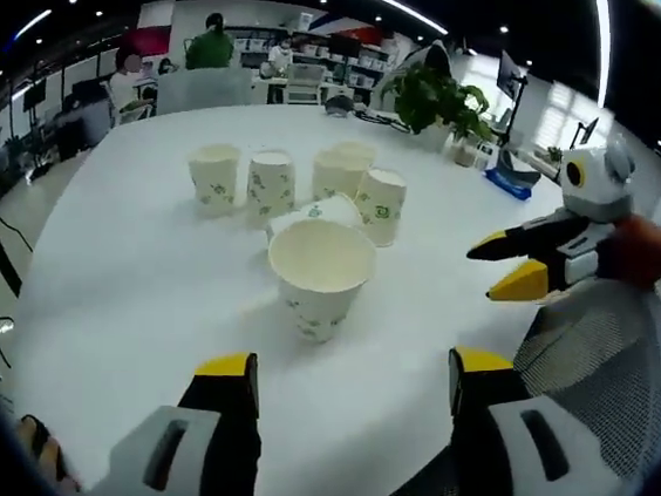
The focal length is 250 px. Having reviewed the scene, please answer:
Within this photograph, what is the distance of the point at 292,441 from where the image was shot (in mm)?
136

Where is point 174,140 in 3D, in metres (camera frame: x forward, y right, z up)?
(0.528, -0.432, 0.283)

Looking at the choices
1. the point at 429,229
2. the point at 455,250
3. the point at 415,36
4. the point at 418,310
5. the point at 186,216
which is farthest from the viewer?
the point at 415,36

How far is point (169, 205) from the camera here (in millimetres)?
313

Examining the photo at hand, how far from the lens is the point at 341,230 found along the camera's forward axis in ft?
0.639

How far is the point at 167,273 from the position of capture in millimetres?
226

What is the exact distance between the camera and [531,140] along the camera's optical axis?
363.5 centimetres

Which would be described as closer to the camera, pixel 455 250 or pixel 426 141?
pixel 455 250

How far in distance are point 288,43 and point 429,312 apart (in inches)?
197.09

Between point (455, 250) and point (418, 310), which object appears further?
point (455, 250)

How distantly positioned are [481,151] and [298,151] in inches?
25.22

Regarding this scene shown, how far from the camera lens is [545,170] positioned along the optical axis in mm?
2385

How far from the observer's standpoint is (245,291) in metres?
0.233

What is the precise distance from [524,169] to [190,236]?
164.6 cm

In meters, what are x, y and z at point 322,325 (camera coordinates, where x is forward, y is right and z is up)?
(0.180, -0.006, -0.058)

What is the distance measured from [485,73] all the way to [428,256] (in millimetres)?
6564

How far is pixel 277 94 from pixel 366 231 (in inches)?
122.64

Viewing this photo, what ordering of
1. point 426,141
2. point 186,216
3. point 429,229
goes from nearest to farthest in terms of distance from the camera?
point 186,216 → point 429,229 → point 426,141

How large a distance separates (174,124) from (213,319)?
778mm

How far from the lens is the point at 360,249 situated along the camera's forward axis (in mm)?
190

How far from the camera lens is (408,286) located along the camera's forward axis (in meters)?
0.270

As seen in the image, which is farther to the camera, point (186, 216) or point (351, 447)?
point (186, 216)

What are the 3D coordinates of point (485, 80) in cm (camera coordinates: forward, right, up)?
(402.4, 363.5, 401.1)
